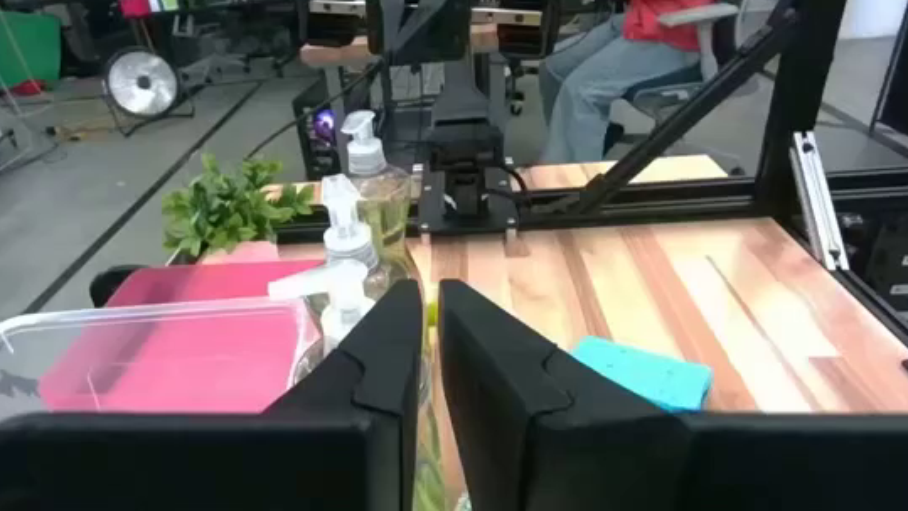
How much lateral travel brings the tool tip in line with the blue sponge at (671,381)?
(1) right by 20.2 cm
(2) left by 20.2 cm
1
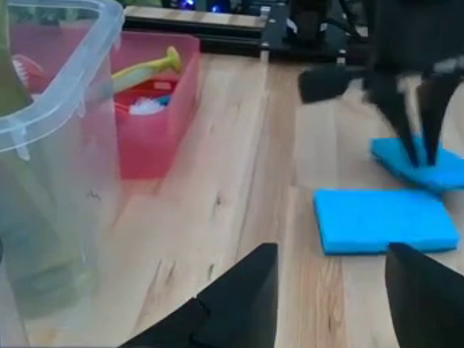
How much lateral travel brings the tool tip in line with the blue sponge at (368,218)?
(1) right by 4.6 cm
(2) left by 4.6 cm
1
